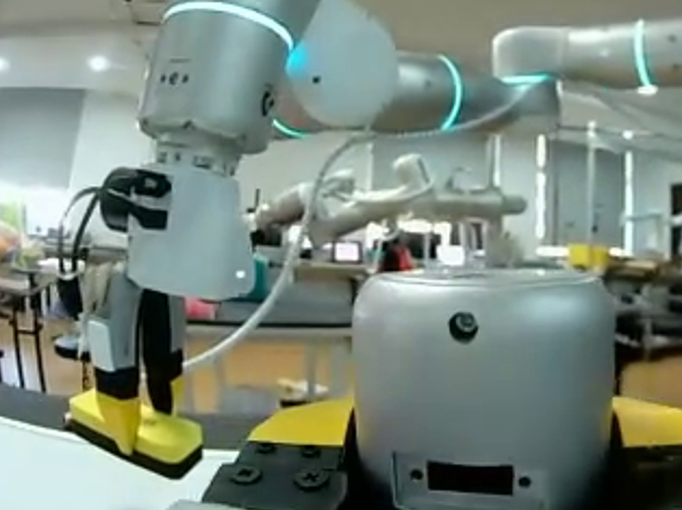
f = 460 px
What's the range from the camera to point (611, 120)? 4.12 m.
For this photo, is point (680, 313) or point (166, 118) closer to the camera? Point (166, 118).
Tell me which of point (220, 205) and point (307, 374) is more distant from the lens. Point (307, 374).
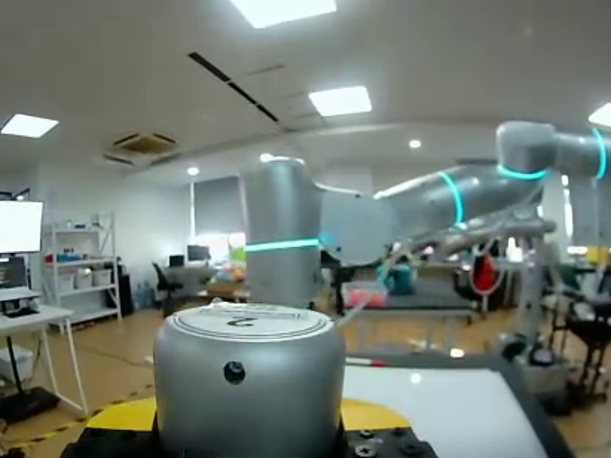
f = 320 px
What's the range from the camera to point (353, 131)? 4.03 m.
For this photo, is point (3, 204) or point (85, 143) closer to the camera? Point (3, 204).
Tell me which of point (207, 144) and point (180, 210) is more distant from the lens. Point (180, 210).
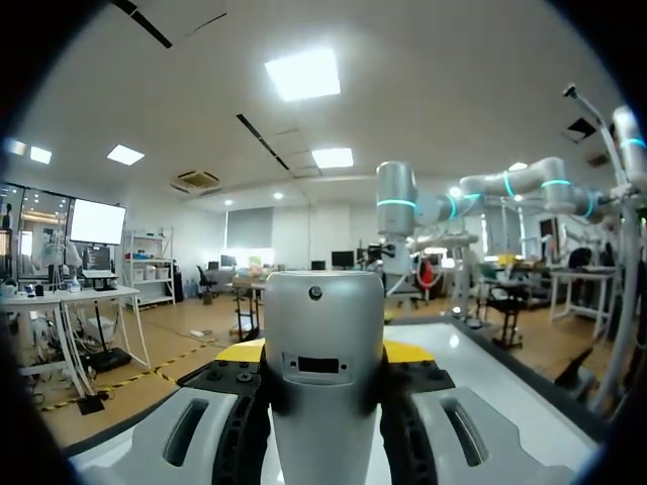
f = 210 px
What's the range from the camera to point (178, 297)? 3.95 m.
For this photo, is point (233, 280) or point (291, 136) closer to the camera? Point (233, 280).
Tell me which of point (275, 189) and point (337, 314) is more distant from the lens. Point (275, 189).
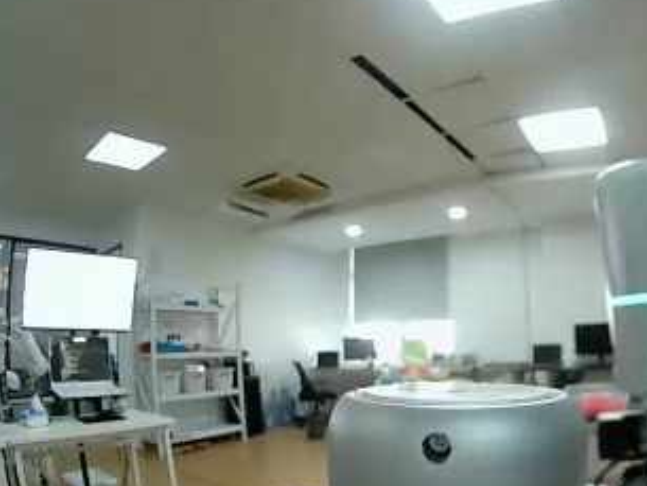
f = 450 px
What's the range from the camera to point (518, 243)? 4.71 m.
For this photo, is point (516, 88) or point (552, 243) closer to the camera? Point (516, 88).
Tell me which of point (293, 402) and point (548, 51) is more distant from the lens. Point (293, 402).
